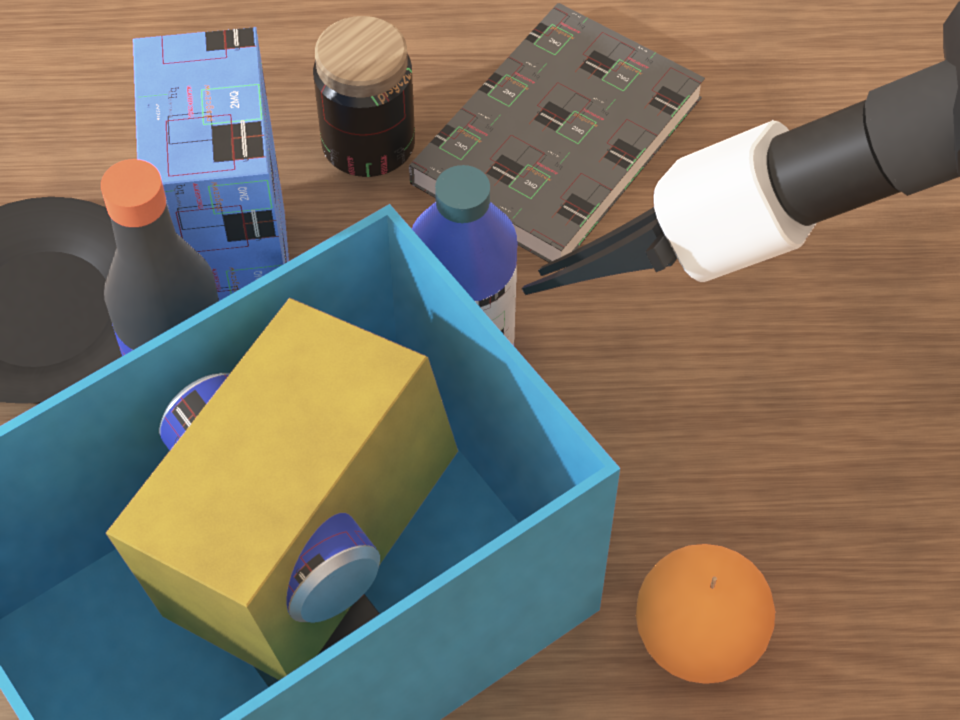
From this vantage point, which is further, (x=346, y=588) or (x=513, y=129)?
(x=513, y=129)

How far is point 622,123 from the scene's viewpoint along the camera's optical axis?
117.5 centimetres

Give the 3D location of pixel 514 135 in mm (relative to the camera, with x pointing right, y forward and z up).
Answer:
(23, 1170, 148)

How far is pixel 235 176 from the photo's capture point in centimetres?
95.5

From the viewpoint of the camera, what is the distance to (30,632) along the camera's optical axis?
1.002 m

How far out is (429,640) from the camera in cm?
87.7

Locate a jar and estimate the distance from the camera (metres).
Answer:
[364,96], 1.105 metres

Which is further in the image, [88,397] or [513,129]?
[513,129]

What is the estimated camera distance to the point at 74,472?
0.943 metres

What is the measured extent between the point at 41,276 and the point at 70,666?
0.269 m

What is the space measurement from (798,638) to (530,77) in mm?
425

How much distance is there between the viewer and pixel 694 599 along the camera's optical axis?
3.090 feet

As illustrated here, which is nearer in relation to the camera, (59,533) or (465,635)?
(465,635)

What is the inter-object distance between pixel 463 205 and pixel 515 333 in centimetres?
17.1

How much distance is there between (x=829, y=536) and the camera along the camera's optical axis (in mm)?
1038

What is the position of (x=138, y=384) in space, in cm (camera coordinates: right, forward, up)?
(-17.8, 92.0, -1.3)

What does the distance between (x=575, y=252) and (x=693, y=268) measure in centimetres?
10.0

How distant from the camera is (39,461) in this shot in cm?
91.5
